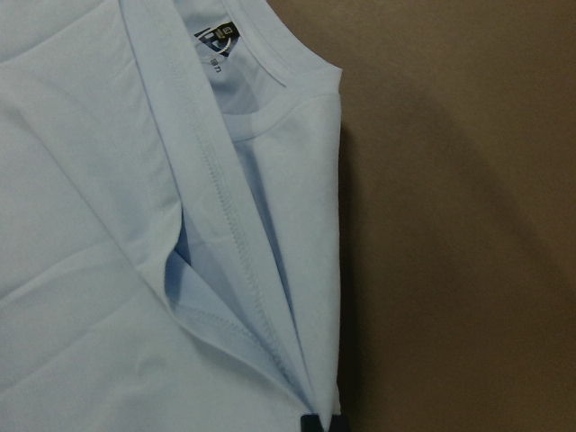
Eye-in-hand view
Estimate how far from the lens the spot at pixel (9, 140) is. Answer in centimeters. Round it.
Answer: Roughly 31 cm.
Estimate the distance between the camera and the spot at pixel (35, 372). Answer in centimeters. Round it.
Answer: Around 27 cm.
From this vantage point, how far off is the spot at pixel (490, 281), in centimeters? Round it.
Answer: Roughly 21 cm from the viewpoint.
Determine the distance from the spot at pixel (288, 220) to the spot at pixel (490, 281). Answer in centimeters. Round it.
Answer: 11 cm or so.
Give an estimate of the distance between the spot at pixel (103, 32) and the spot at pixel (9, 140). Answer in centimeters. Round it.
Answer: Looks like 11 cm.
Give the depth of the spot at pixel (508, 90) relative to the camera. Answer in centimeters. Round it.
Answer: Estimated at 22 cm.
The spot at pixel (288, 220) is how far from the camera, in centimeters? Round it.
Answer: I'd say 21 cm.
